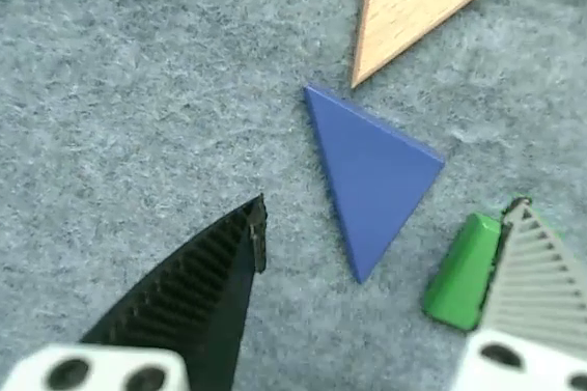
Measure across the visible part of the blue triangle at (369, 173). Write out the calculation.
Actual size ≈ 3.2 cm
Opposite edges: (329, 185), (438, 155)
Apparent size = √((438 - 329)² + (185 - 155)²) = 113 px
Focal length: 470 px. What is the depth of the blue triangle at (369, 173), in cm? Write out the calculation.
Depth = focal length · actual size / apparent size = 470 · 3.2 / 113 = 13.3 cm
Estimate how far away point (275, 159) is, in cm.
14.4
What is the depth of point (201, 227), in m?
0.15
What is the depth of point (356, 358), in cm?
15.9
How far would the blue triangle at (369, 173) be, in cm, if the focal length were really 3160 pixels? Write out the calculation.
Depth = focal length · actual size / apparent size = 3160 · 3.2 / 113 = 89.5 cm
